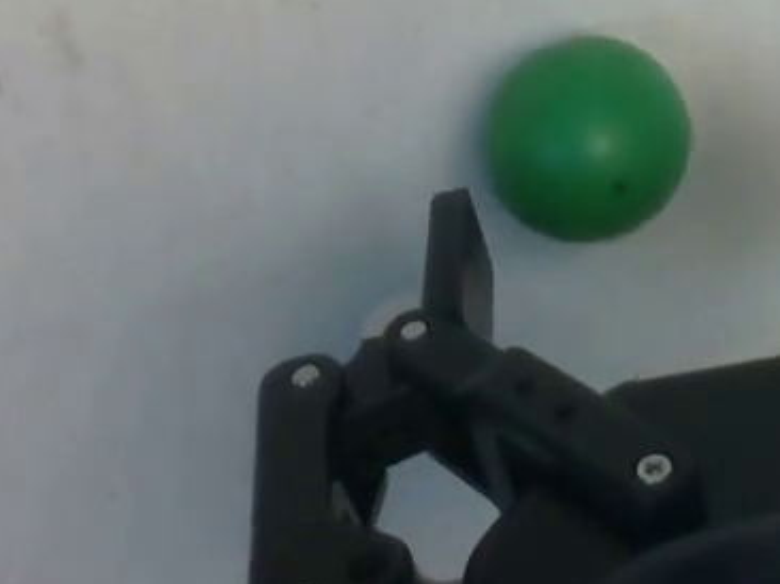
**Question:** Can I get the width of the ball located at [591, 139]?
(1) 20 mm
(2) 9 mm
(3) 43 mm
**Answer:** (3)

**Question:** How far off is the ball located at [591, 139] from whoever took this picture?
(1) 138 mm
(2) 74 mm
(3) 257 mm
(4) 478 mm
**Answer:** (3)

